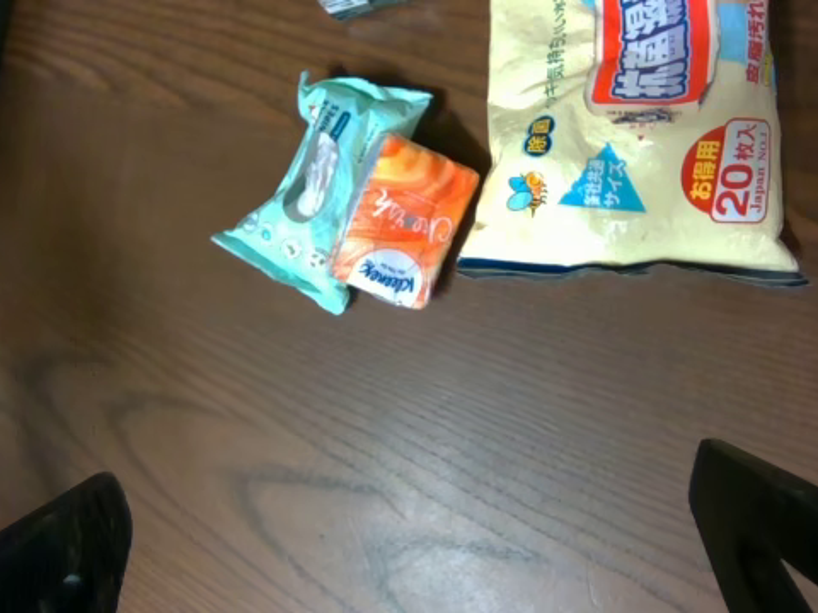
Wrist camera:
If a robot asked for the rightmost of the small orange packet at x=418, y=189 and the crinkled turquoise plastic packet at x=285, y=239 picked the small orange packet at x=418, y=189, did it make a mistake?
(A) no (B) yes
A

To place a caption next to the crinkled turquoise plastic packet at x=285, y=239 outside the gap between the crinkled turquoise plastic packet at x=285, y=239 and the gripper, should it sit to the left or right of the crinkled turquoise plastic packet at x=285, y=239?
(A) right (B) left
B

